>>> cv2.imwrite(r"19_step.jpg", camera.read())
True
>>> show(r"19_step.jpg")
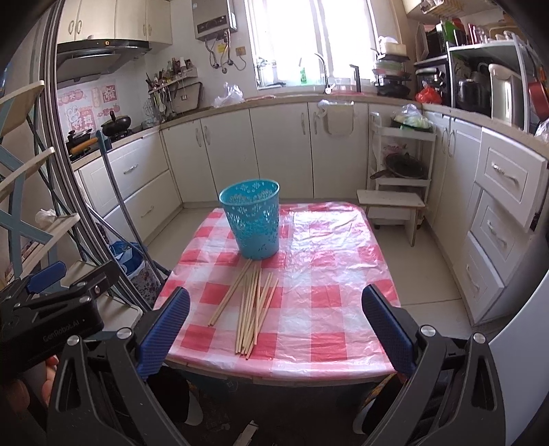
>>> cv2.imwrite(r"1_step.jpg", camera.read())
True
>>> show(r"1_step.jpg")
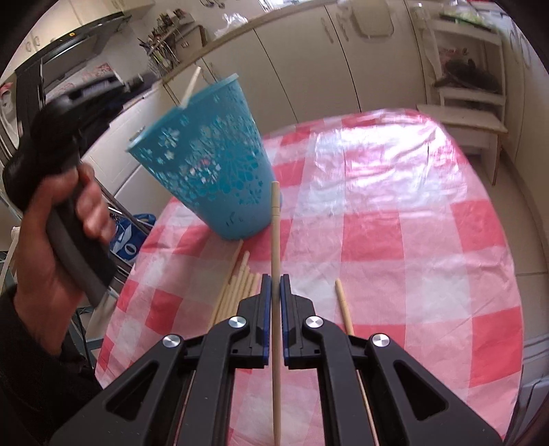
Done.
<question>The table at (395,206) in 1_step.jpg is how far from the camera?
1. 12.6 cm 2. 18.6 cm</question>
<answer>2. 18.6 cm</answer>
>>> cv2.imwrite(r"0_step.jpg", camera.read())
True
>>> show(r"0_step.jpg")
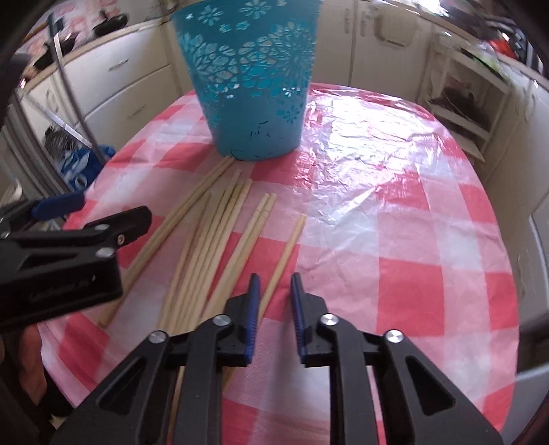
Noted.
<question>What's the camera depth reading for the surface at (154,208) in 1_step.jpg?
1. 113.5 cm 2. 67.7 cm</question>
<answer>1. 113.5 cm</answer>
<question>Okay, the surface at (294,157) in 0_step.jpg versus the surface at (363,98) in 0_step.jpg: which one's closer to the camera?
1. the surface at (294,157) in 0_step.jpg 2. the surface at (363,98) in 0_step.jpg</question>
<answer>1. the surface at (294,157) in 0_step.jpg</answer>
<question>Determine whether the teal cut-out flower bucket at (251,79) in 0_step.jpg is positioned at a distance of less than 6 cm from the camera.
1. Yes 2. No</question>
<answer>2. No</answer>
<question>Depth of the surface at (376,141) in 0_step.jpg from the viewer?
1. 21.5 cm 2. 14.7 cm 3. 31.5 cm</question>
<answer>1. 21.5 cm</answer>
